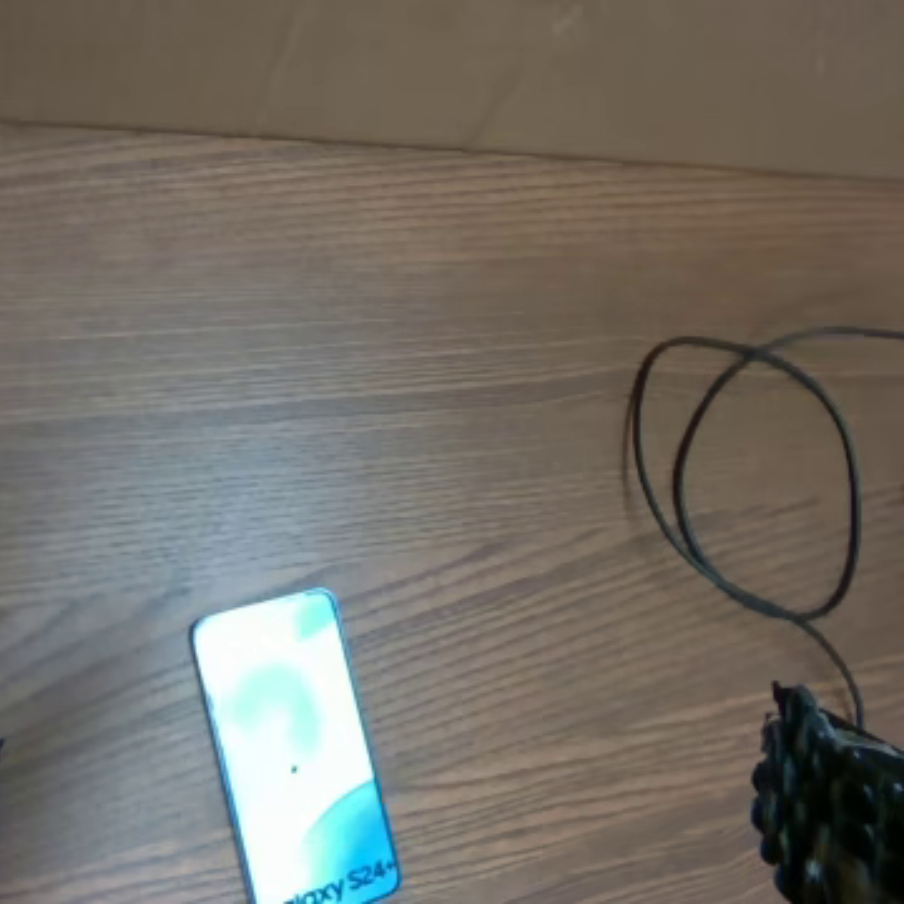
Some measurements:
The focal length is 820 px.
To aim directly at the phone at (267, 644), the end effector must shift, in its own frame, down.
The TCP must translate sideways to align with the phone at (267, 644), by 5.9 centimeters left.
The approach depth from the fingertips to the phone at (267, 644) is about 25.8 centimeters.
